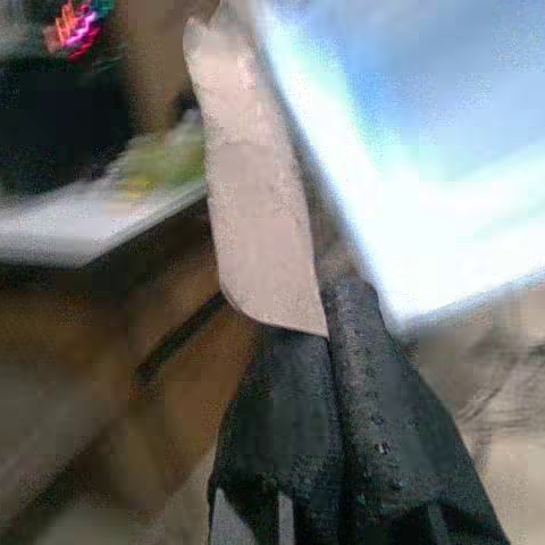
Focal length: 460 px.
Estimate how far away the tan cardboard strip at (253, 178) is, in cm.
10.1
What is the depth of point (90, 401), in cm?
86.3
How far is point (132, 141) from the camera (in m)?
0.972
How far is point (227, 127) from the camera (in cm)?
10.9
